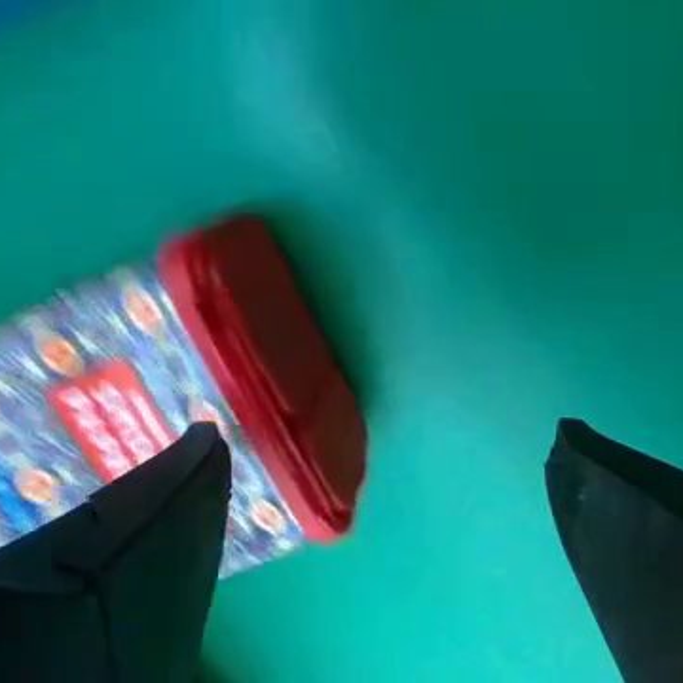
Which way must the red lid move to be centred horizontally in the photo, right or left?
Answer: right
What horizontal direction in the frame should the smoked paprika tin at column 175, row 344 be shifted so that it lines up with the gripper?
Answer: right
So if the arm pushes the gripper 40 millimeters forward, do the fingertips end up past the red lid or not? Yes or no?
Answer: yes
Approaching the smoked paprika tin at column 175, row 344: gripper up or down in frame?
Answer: up
